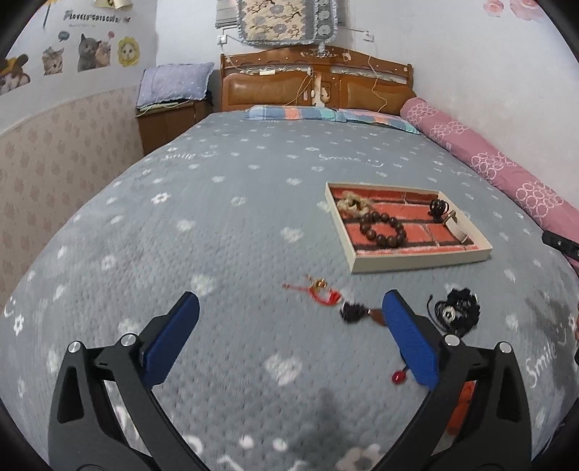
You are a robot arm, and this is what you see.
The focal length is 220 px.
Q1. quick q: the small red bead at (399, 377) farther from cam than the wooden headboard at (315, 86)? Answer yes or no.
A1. No

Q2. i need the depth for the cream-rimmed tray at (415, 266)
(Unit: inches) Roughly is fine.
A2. 13 in

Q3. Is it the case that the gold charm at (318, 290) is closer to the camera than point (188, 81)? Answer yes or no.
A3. Yes

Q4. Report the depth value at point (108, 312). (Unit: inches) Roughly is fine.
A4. 9 in

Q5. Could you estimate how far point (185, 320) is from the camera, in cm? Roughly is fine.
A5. 9 cm

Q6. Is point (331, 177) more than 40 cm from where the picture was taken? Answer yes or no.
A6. Yes

